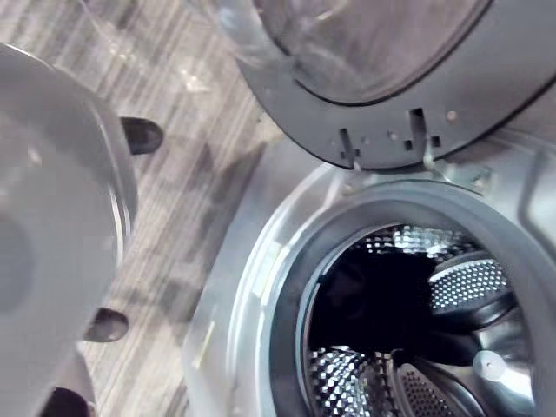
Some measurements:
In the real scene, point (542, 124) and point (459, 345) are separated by 12 cm, point to point.
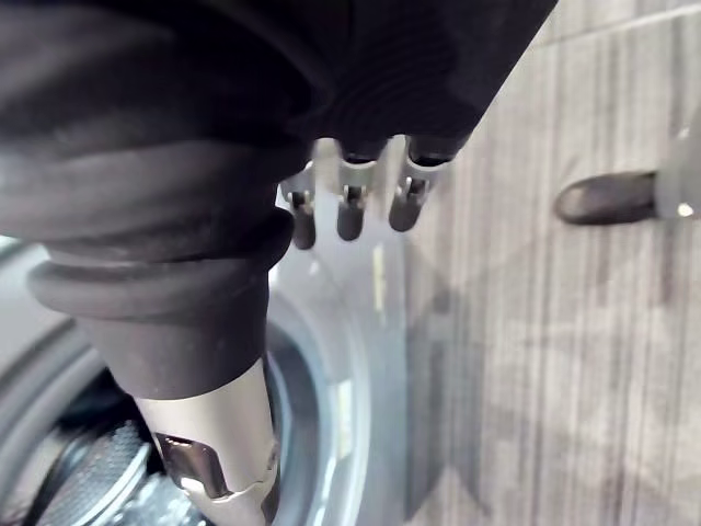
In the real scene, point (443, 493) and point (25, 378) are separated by 64 cm, point to point.
